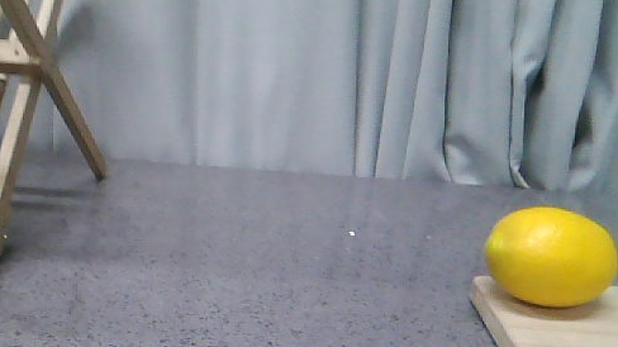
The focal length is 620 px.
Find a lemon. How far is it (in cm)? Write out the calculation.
Pixel: (550, 256)
Opposite edges: (551, 207), (551, 305)
Apparent size = 305 - 207 = 98 px
Physical size ≈ 6.3 cm
Distance from the camera = focal length · physical size / apparent size = 620 · 6.3 / 98 = 39.9 cm
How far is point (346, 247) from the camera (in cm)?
54.8
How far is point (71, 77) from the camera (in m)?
0.735
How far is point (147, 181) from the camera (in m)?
0.692
